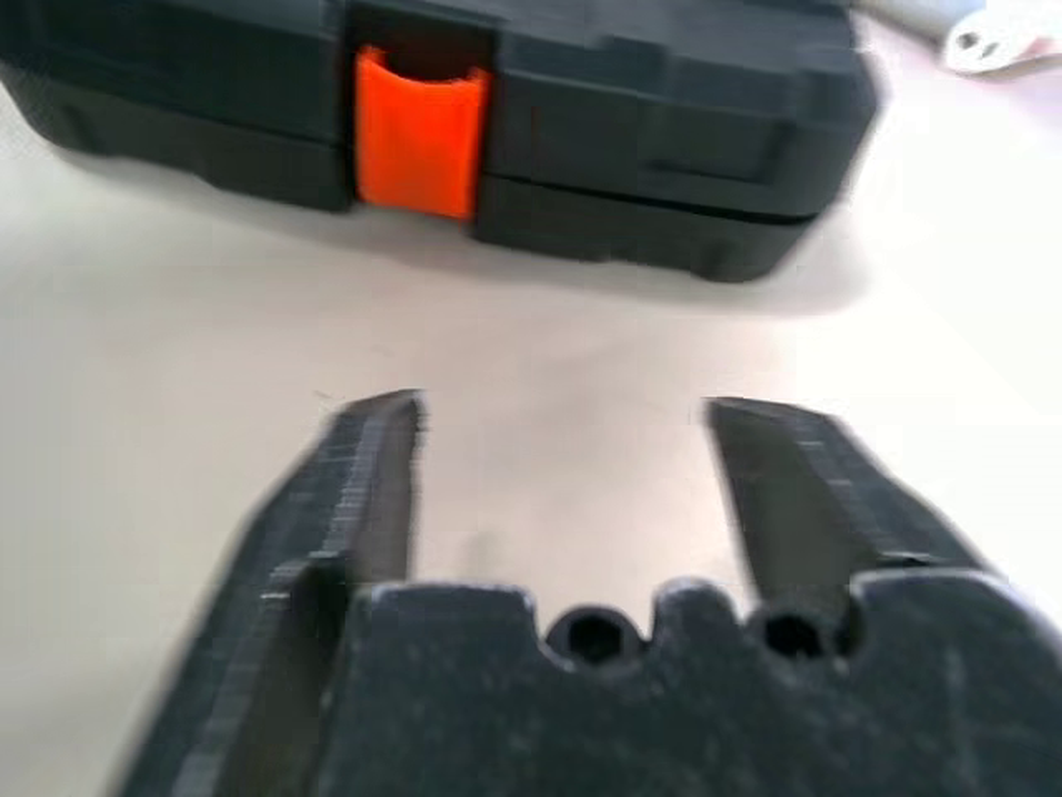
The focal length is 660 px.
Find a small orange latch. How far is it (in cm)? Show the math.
Pixel: (418, 132)
Opposite edges: (355, 126), (480, 141)
Apparent size = √((480 − 355)² + (141 − 126)²) = 126 px
Physical size ≈ 3.1 cm
Distance = focal length × physical size / apparent size = 660 × 3.1 / 126 = 16.2 cm
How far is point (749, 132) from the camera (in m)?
0.157
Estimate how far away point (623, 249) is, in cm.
18.5
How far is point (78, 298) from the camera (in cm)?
15.4
